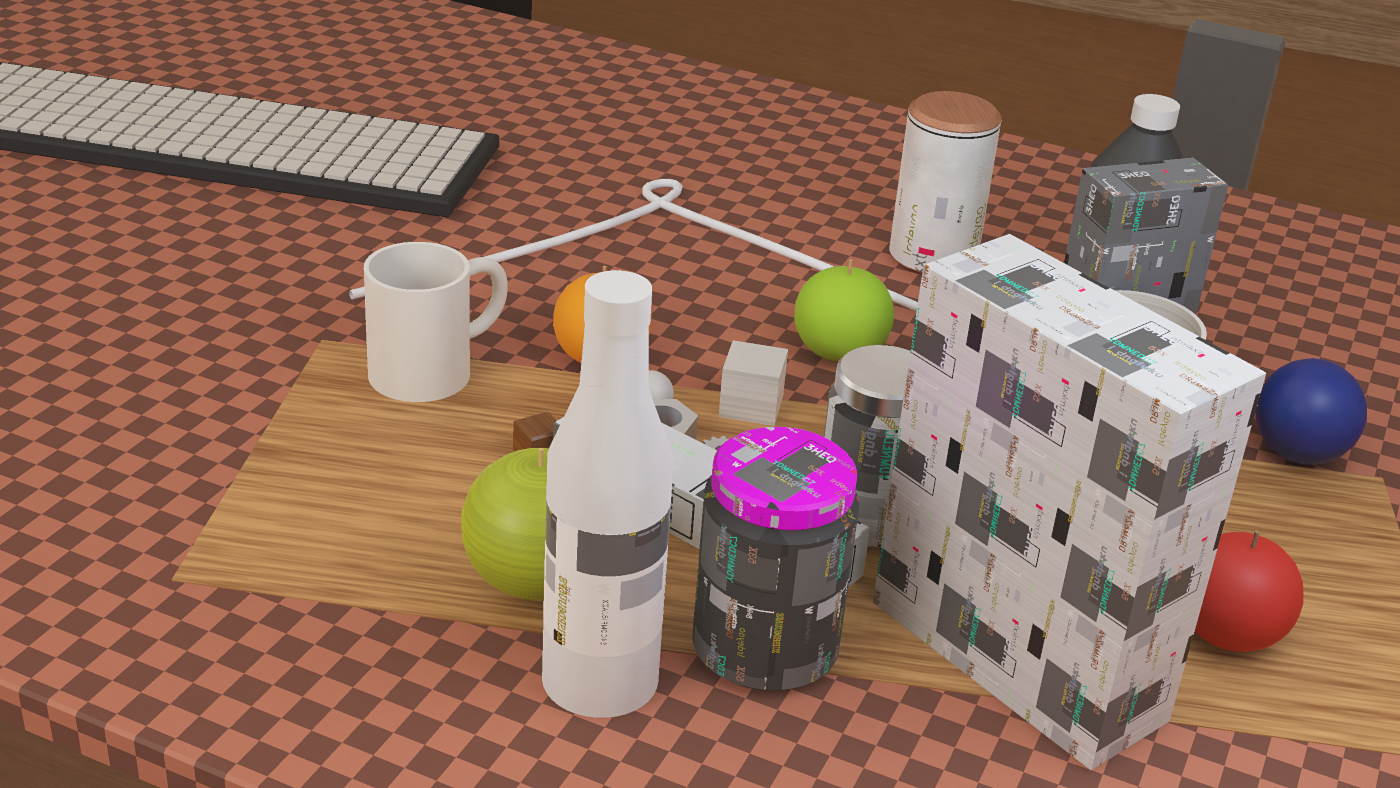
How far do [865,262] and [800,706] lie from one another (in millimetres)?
490

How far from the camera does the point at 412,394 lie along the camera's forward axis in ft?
3.699

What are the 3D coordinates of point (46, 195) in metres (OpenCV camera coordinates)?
(-0.486, -0.148, 1.334)

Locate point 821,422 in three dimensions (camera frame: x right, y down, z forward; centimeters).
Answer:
(7.7, 1.8, 114.2)

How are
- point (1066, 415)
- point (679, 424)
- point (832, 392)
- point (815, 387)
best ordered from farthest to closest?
point (815, 387) → point (679, 424) → point (832, 392) → point (1066, 415)

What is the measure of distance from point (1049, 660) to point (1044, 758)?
0.166 feet

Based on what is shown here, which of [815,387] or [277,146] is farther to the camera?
[277,146]

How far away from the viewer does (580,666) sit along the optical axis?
34.81 inches

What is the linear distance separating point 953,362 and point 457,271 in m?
0.384

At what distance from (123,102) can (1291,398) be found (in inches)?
36.36

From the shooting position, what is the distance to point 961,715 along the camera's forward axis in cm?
92.0

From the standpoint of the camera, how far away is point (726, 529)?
0.877 metres

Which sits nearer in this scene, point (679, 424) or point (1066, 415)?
point (1066, 415)

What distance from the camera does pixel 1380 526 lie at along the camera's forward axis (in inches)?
42.73

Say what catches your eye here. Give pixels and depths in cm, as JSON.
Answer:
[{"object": "cube", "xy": [753, 383], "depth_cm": 112.1}, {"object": "bottle", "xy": [607, 515], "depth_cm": 83.2}]

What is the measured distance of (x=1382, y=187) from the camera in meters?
3.783

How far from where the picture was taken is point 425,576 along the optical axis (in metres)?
0.985

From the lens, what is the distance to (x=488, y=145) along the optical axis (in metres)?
1.425
